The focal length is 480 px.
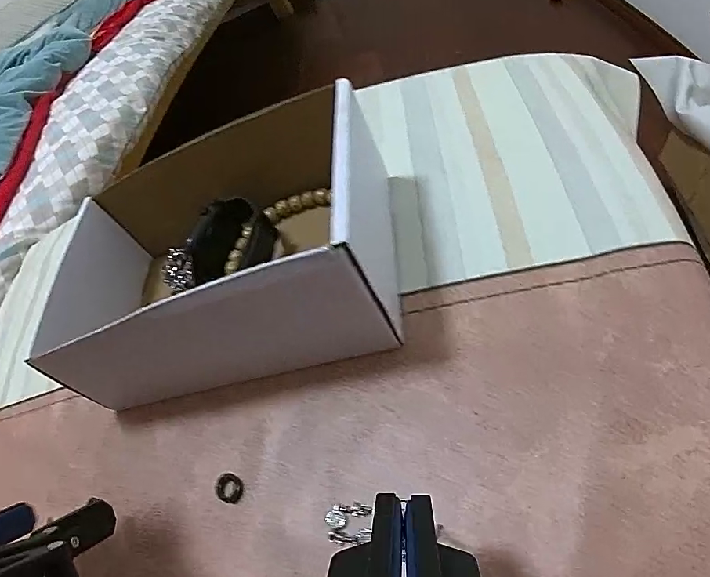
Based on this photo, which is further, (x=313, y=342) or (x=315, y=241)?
(x=315, y=241)

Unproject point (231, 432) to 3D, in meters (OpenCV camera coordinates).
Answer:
(-0.061, 0.067, 0.221)

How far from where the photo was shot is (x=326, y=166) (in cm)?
27.6

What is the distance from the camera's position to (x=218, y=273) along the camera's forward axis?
277mm

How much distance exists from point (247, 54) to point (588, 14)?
4.258 ft

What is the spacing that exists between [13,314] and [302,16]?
1957mm

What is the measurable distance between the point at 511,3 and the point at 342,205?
1.641 metres

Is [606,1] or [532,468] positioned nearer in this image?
[532,468]

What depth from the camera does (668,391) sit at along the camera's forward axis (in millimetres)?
158

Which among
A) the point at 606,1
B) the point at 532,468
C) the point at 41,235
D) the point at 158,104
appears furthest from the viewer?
the point at 606,1

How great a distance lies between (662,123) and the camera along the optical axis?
2.829 ft

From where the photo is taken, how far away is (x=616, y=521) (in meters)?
0.138

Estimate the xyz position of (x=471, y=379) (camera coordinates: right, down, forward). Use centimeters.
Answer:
(4.8, 3.7, 19.2)

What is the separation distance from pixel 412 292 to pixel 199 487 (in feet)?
0.457

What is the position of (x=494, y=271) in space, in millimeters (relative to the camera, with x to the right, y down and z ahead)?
(64, -9, 220)

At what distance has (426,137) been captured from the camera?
0.977 ft

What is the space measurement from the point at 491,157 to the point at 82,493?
0.311 meters

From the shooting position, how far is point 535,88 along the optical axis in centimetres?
29.6

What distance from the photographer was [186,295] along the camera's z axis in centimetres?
17.7

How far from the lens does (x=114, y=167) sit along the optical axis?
603 mm

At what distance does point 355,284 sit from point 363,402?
0.189 ft

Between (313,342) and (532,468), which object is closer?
(532,468)

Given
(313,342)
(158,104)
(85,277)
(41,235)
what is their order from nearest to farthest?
(313,342) < (85,277) < (41,235) < (158,104)
